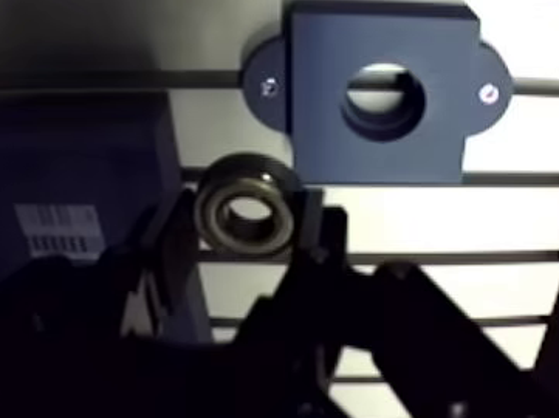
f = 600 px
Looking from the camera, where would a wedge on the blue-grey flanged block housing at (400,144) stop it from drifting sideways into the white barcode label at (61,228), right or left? Left.
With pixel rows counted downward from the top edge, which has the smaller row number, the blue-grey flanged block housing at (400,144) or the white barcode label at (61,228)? The blue-grey flanged block housing.
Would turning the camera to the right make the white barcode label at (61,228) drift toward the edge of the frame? Yes.
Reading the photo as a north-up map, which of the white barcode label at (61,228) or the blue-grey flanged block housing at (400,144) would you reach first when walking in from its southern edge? The white barcode label.
